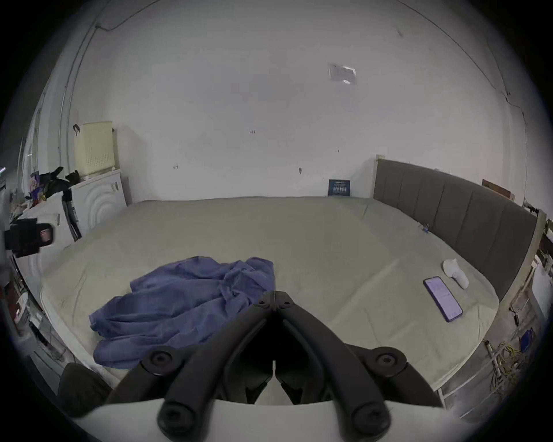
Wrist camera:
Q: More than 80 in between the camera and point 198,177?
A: No.
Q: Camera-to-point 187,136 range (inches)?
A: Approx. 40.1 in.
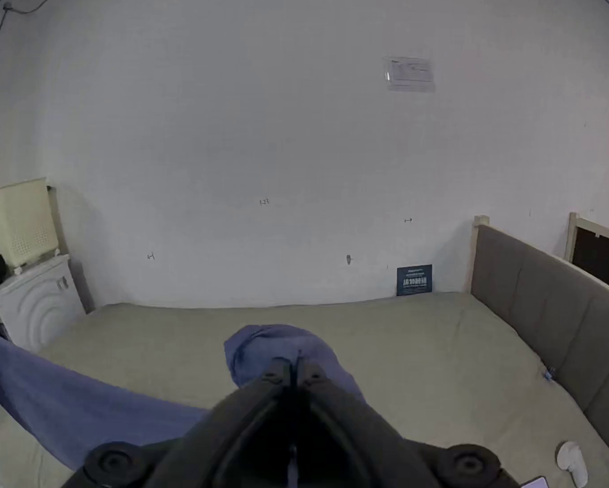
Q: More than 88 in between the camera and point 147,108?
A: No.
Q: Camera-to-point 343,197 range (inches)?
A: Approx. 40.3 in.
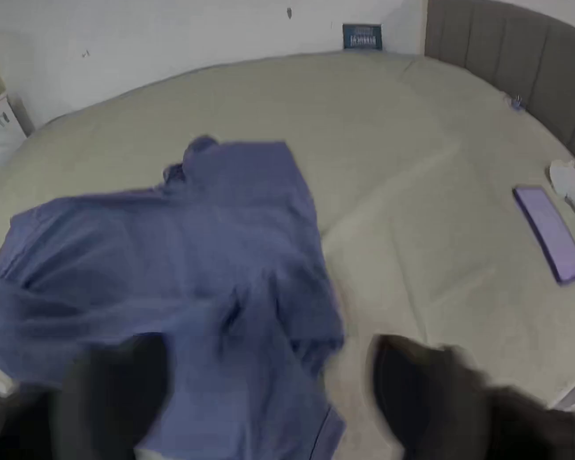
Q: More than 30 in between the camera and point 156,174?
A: No.
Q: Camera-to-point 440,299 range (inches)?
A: Approx. 8.3 in.
